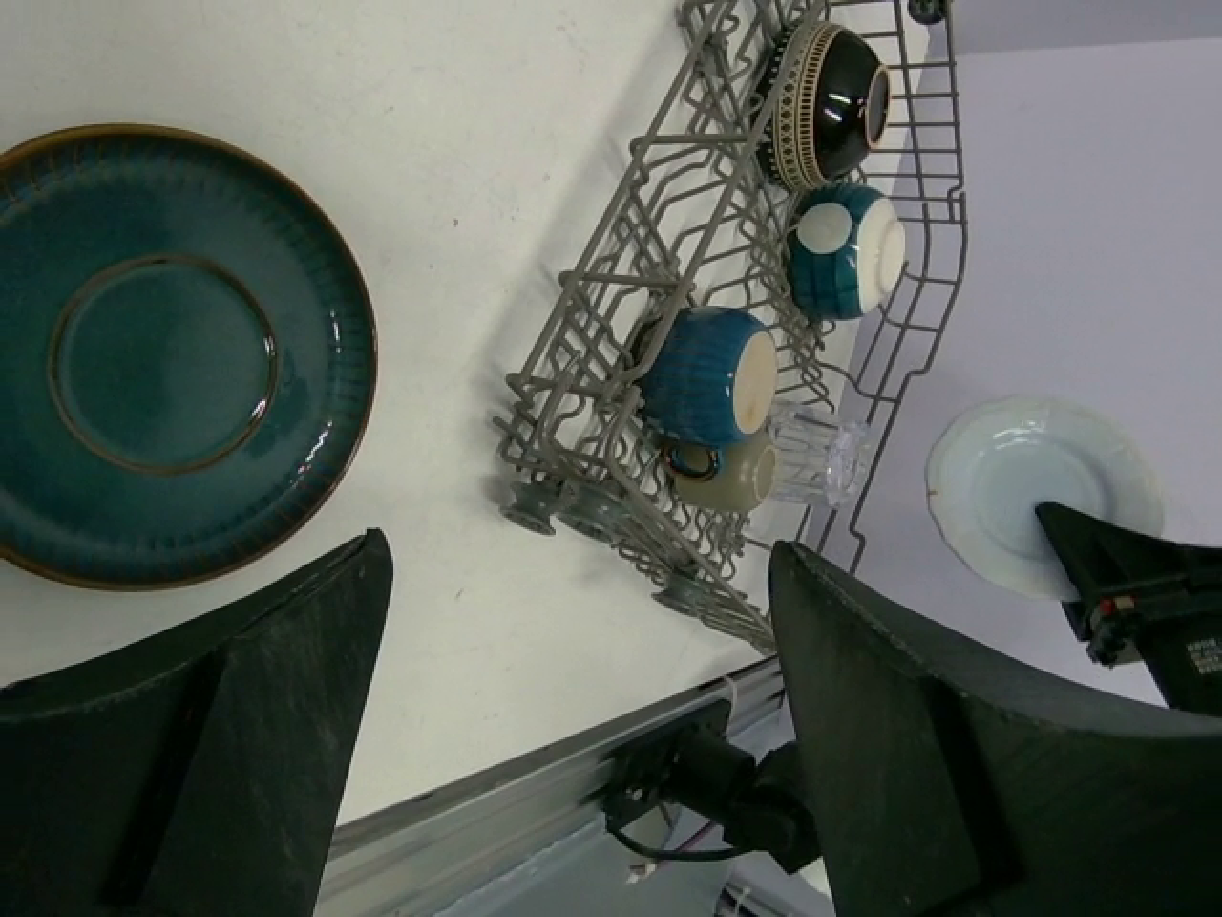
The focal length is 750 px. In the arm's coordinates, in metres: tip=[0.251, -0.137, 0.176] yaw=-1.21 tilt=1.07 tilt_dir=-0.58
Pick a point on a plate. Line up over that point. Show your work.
Plate: at (188, 352)
Where the gripper would land: (166, 418)
Gap right in the picture ~ 0.011 m
Gap up in the picture ~ 0.020 m
Picture right, in the arm's axes = (cos(yaw), sin(yaw)) = (cos(-1.21), sin(-1.21)) = (0.353, -0.936)
Picture up, in the arm's axes = (-sin(yaw), cos(yaw)) = (0.936, 0.353)
Move = gap right * picture right + gap up * picture up = 0.011 * (0.353, -0.936) + 0.020 * (0.936, 0.353) = (0.023, -0.003) m
Goal = tip + move = (0.251, -0.137) + (0.023, -0.003) = (0.274, -0.140) m
Distance to move = sqrt(0.023**2 + (-0.003)**2) = 0.023 m
Lined up already (within 0.02 m)? 0.023 >= 0.02, so no
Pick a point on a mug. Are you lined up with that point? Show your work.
Mug: at (711, 381)
Where the gripper would land: (166, 418)
Gap right in the picture ~ 0.262 m
Gap up in the picture ~ -0.030 m (measured in the arm's xy plane; from this camera angle, the point appears above the landing spot)
Picture right, in the arm's axes = (cos(yaw), sin(yaw)) = (cos(-1.21), sin(-1.21)) = (0.353, -0.936)
Picture up, in the arm's axes = (-sin(yaw), cos(yaw)) = (0.936, 0.353)
Move = gap right * picture right + gap up * picture up = 0.262 * (0.353, -0.936) + (-0.030) * (0.936, 0.353) = (0.064, -0.256) m
Goal = tip + move = (0.251, -0.137) + (0.064, -0.256) = (0.315, -0.393) m
Distance to move = sqrt(0.064**2 + (-0.256)**2) = 0.264 m
Lined up (within 0.02 m)? 0.264 >= 0.02, so no
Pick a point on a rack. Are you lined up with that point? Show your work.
Rack: at (690, 190)
Where the gripper would land: (166, 418)
Gap right in the picture ~ 0.330 m
Gap up in the picture ~ 0.072 m
Picture right, in the arm's axes = (cos(yaw), sin(yaw)) = (cos(-1.21), sin(-1.21)) = (0.353, -0.936)
Picture up, in the arm's axes = (-sin(yaw), cos(yaw)) = (0.936, 0.353)
Move = gap right * picture right + gap up * picture up = 0.330 * (0.353, -0.936) + 0.072 * (0.936, 0.353) = (0.184, -0.283) m
Goal = tip + move = (0.251, -0.137) + (0.184, -0.283) = (0.435, -0.420) m
Distance to move = sqrt(0.184**2 + (-0.283)**2) = 0.338 m
Lined up (within 0.02 m)? 0.338 >= 0.02, so no
